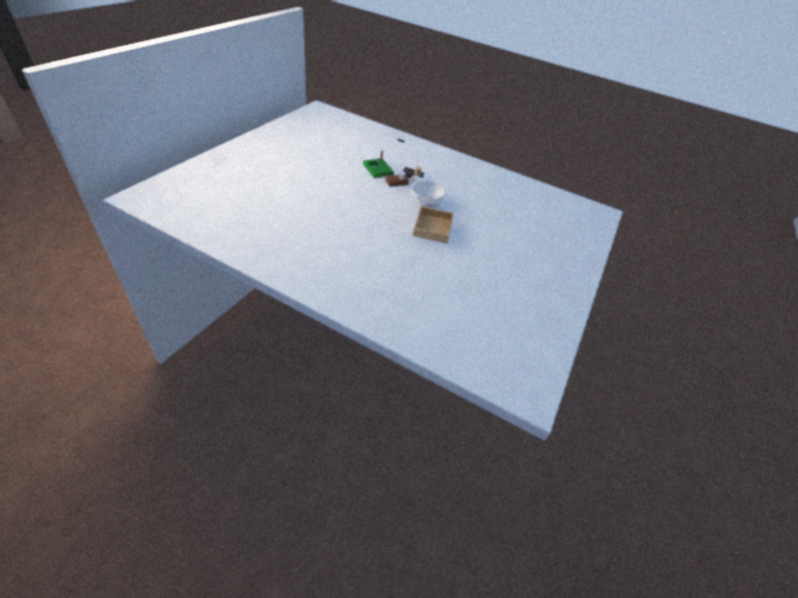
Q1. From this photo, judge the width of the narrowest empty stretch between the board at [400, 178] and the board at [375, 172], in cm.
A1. Approx. 2.1 centimeters.

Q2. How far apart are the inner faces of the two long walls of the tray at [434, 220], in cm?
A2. Approx. 8.6 centimeters.

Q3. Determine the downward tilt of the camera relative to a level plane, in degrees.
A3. Approx. 45°.

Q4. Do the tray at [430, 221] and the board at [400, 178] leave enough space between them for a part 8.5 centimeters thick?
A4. Yes.

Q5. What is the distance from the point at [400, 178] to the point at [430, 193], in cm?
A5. Approx. 10.0 centimeters.

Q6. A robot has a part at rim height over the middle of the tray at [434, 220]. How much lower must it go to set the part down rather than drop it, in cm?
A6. Approx. 2.1 centimeters.

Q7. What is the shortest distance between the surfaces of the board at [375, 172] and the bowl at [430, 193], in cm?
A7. Approx. 10.2 centimeters.

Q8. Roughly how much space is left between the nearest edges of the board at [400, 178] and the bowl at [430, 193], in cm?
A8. Approx. 4.0 centimeters.

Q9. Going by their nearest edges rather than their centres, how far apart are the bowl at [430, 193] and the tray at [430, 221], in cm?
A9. Approx. 2.8 centimeters.

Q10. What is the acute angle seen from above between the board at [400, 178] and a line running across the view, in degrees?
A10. Approx. 21°.

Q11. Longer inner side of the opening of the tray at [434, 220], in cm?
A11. Approx. 10.1 centimeters.

